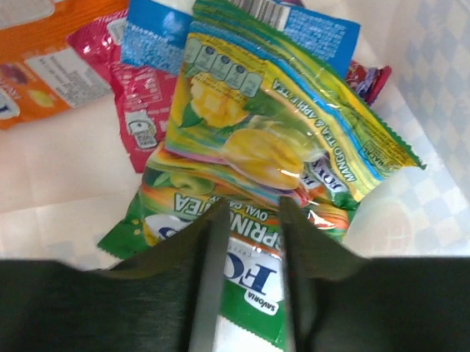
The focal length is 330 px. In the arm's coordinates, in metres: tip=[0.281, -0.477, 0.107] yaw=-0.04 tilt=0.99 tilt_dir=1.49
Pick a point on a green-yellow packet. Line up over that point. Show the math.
Green-yellow packet: at (275, 118)
Where the gripper would land: (252, 203)
Error right in the picture ~ 0.012 m
Error up in the picture ~ 0.045 m
Picture right, in the arm's axes = (cos(yaw), sin(yaw)) = (cos(-0.04), sin(-0.04)) = (0.999, -0.040)
Picture up, in the arm's axes = (-sin(yaw), cos(yaw)) = (0.040, 0.999)
Move = error right * picture right + error up * picture up = 0.012 * (0.999, -0.040) + 0.045 * (0.040, 0.999) = (0.014, 0.044) m
New position = tip + move = (0.281, -0.477) + (0.014, 0.044) = (0.295, -0.433) m
Length of the move = sqrt(0.014**2 + 0.044**2) = 0.046 m
Lined up already (within 0.02 m)? 0.046 >= 0.02, so no
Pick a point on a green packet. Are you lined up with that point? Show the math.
Green packet: at (251, 293)
Where the gripper would land: (252, 203)
Error right in the picture ~ 0.000 m
Error up in the picture ~ -0.057 m
Picture right, in the arm's axes = (cos(yaw), sin(yaw)) = (cos(-0.04), sin(-0.04)) = (0.999, -0.040)
Picture up, in the arm's axes = (-sin(yaw), cos(yaw)) = (0.040, 0.999)
Move = error right * picture right + error up * picture up = 0.000 * (0.999, -0.040) + (-0.057) * (0.040, 0.999) = (-0.002, -0.057) m
New position = tip + move = (0.281, -0.477) + (-0.002, -0.057) = (0.279, -0.534) m
Length of the move = sqrt((-0.002)**2 + (-0.057)**2) = 0.057 m
Lined up (within 0.02 m)? 0.057 >= 0.02, so no
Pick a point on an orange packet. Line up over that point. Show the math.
Orange packet: at (50, 68)
Where the gripper would land: (252, 203)
Error right in the picture ~ -0.118 m
Error up in the picture ~ 0.078 m
Picture right, in the arm's axes = (cos(yaw), sin(yaw)) = (cos(-0.04), sin(-0.04)) = (0.999, -0.040)
Picture up, in the arm's axes = (-sin(yaw), cos(yaw)) = (0.040, 0.999)
Move = error right * picture right + error up * picture up = -0.118 * (0.999, -0.040) + 0.078 * (0.040, 0.999) = (-0.115, 0.083) m
New position = tip + move = (0.281, -0.477) + (-0.115, 0.083) = (0.166, -0.394) m
Length of the move = sqrt((-0.115)**2 + 0.083**2) = 0.142 m
Lined up already (within 0.02 m)? 0.142 >= 0.02, so no
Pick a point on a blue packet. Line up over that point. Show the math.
Blue packet: at (159, 34)
Where the gripper would land: (252, 203)
Error right in the picture ~ -0.050 m
Error up in the picture ~ 0.088 m
Picture right, in the arm's axes = (cos(yaw), sin(yaw)) = (cos(-0.04), sin(-0.04)) = (0.999, -0.040)
Picture up, in the arm's axes = (-sin(yaw), cos(yaw)) = (0.040, 0.999)
Move = error right * picture right + error up * picture up = -0.050 * (0.999, -0.040) + 0.088 * (0.040, 0.999) = (-0.046, 0.090) m
New position = tip + move = (0.281, -0.477) + (-0.046, 0.090) = (0.235, -0.387) m
Length of the move = sqrt((-0.046)**2 + 0.090**2) = 0.101 m
Lined up already (within 0.02 m)? 0.101 >= 0.02, so no
